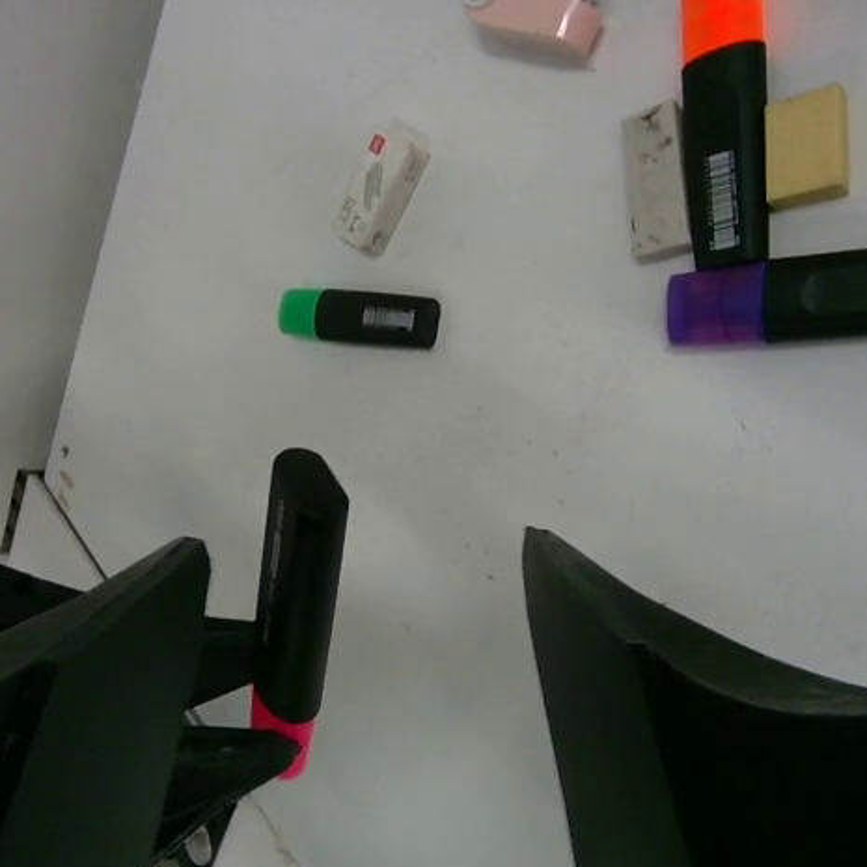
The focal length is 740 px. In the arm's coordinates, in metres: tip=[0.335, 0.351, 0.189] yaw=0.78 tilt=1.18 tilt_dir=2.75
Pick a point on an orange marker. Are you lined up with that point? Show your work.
Orange marker: at (726, 56)
Going straight down, the gripper lands at: (690, 548)
Offset right in the picture ≈ 0.035 m
Offset up in the picture ≈ 0.162 m
Picture right, in the arm's axes = (cos(yaw), sin(yaw)) = (cos(0.78), sin(0.78)) = (0.711, 0.703)
Picture up, in the arm's axes = (-sin(yaw), cos(yaw)) = (-0.703, 0.711)
Move = offset right * picture right + offset up * picture up = 0.035 * (0.711, 0.703) + 0.162 * (-0.703, 0.711) = (-0.089, 0.140) m
Target = tip + move = (0.335, 0.351) + (-0.089, 0.140) = (0.246, 0.491) m
Distance to move = sqrt((-0.089)^2 + 0.140^2) = 0.166 m
Lined up (within 0.02 m)? 0.166 >= 0.02, so no
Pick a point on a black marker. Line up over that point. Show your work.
Black marker: at (332, 316)
Going straight down, the gripper lands at: (690, 548)
Offset right in the picture ≈ -0.165 m
Offset up in the picture ≈ 0.122 m
Picture right, in the arm's axes = (cos(yaw), sin(yaw)) = (cos(0.78), sin(0.78)) = (0.711, 0.703)
Picture up, in the arm's axes = (-sin(yaw), cos(yaw)) = (-0.703, 0.711)
Move = offset right * picture right + offset up * picture up = -0.165 * (0.711, 0.703) + 0.122 * (-0.703, 0.711) = (-0.203, -0.029) m
Target = tip + move = (0.335, 0.351) + (-0.203, -0.029) = (0.132, 0.322) m
Distance to move = sqrt((-0.203)^2 + (-0.029)^2) = 0.205 m
Lined up before moving (within 0.02 m)? 0.205 >= 0.02, so no
